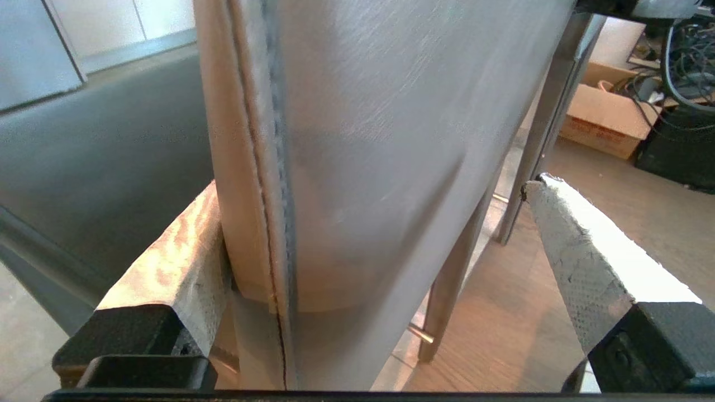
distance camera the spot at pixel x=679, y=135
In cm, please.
approximately 120.0 centimeters
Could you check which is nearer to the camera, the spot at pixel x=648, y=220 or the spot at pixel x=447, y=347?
the spot at pixel x=447, y=347
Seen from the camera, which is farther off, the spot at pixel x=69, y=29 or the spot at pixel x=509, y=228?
the spot at pixel x=69, y=29
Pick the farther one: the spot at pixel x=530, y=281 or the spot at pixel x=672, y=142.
the spot at pixel x=672, y=142
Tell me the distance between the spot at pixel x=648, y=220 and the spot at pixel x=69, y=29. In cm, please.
approximately 223.4 centimeters
